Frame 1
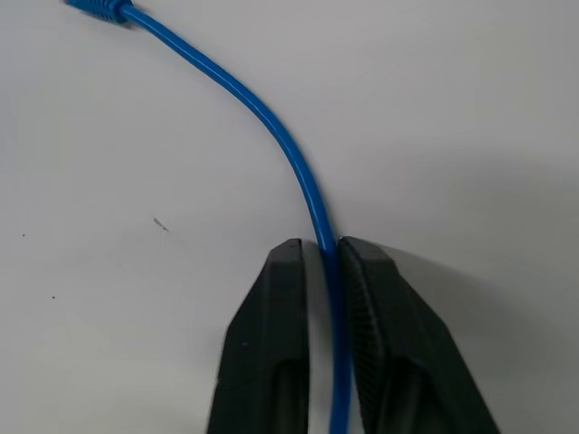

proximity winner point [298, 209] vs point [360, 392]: point [360, 392]
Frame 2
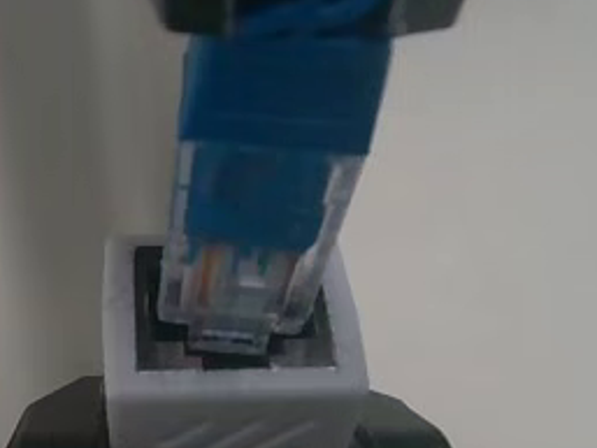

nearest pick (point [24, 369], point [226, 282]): point [226, 282]
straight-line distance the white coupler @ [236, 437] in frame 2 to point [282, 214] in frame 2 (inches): 0.8
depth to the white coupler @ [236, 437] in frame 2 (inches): 2.9
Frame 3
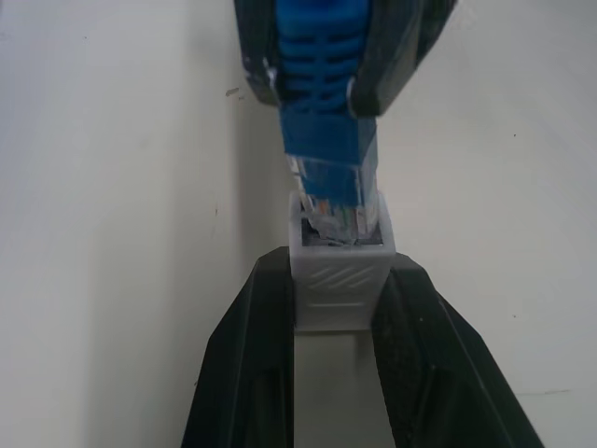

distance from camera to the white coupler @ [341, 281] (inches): 3.0
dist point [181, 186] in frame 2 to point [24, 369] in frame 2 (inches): 2.0
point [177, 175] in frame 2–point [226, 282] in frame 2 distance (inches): 0.4
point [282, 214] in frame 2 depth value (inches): 2.6
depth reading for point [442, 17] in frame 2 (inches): 2.5
